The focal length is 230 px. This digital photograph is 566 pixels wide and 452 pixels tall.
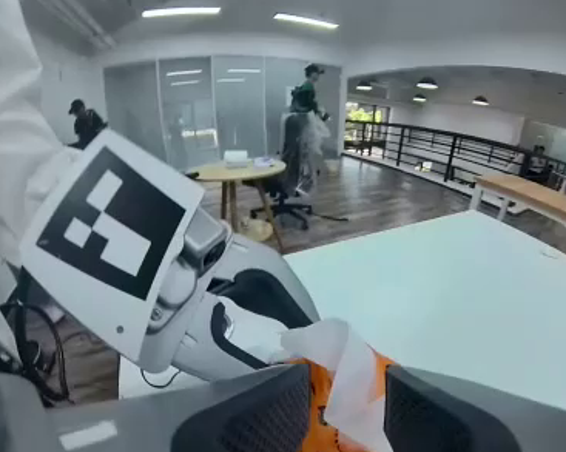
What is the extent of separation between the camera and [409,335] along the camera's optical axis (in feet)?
0.775

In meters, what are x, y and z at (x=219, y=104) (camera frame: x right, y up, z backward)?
(-1.300, 2.343, -4.461)

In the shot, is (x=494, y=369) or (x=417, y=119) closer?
(x=494, y=369)

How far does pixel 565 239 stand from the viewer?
57.04 inches

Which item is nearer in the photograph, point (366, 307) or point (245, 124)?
point (366, 307)

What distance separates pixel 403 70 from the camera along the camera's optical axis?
135.55 inches

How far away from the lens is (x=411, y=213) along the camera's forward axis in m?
2.308

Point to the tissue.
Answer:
(355, 387)

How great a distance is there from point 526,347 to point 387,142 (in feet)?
16.111

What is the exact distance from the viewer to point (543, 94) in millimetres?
2349

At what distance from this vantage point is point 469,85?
12.463 ft

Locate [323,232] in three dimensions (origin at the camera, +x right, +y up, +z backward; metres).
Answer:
(0.353, -0.052, -2.062)

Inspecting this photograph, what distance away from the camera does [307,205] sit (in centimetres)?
239.1

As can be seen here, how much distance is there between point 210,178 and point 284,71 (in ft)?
14.327

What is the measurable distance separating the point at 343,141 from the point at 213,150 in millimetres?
2871

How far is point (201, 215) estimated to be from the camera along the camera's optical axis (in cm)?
14.6

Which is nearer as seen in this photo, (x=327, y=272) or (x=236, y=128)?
(x=327, y=272)

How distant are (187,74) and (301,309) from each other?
5238 millimetres
